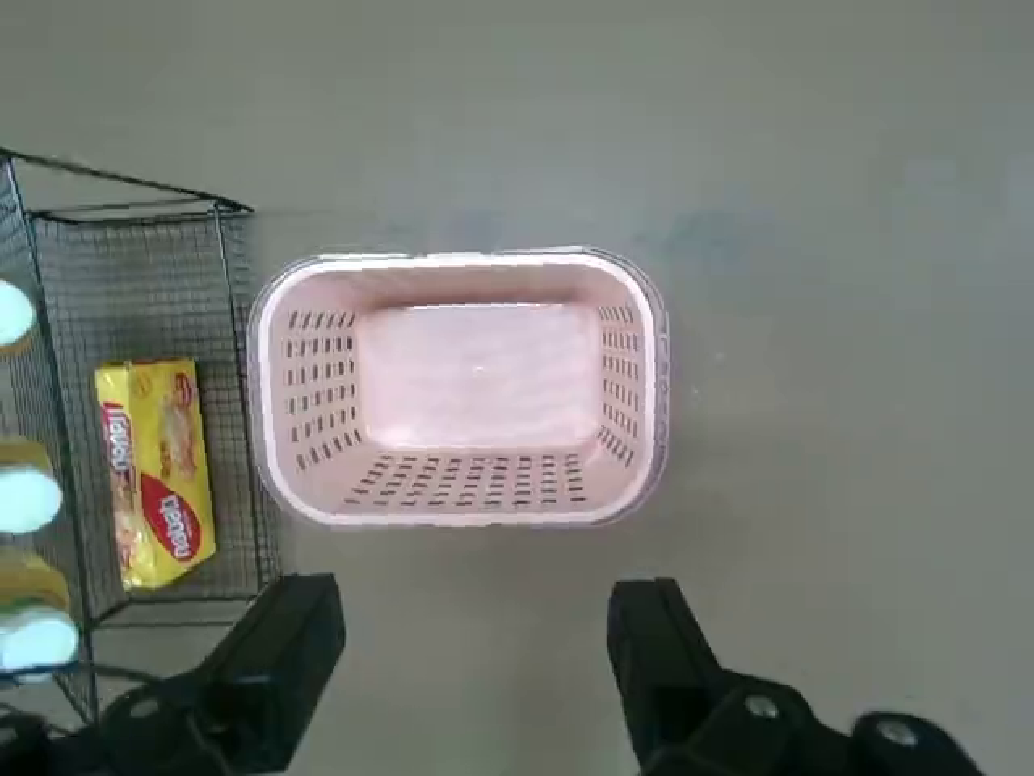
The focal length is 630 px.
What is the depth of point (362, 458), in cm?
58.0
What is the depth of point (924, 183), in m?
0.582
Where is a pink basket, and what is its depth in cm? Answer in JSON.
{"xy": [461, 495], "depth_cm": 50.8}
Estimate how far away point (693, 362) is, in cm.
60.8
